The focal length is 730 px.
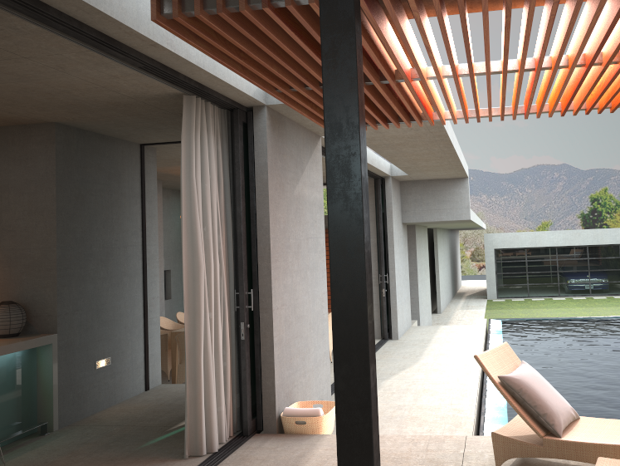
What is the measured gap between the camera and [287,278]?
23.7ft

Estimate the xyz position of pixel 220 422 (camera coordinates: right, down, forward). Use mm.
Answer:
(-754, 1596, 6381)

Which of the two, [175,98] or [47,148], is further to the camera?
[47,148]

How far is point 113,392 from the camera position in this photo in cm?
823

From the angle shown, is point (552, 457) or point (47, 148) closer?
point (552, 457)

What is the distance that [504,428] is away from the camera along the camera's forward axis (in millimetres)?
5403

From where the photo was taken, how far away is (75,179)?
761cm

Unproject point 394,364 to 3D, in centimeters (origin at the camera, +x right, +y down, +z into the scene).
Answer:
(136, 209, 1185)

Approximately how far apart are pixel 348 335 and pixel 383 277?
12241 mm

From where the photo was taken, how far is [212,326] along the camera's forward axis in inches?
248

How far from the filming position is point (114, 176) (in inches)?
329

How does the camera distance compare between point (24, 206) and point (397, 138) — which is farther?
point (397, 138)

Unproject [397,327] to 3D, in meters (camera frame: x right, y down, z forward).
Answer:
(1.74, 1.88, 14.69)

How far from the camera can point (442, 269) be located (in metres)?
27.3

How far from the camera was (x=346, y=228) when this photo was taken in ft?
8.07

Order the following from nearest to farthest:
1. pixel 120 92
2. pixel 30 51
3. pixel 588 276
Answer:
1. pixel 30 51
2. pixel 120 92
3. pixel 588 276

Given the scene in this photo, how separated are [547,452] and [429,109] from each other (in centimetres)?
311

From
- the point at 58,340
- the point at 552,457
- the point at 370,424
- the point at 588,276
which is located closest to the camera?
the point at 370,424

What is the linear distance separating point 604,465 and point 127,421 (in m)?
4.68

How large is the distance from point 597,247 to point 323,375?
2454cm

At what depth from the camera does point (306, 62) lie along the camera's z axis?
177 inches

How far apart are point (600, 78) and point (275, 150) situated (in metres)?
3.08

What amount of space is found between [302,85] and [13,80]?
2.15 meters
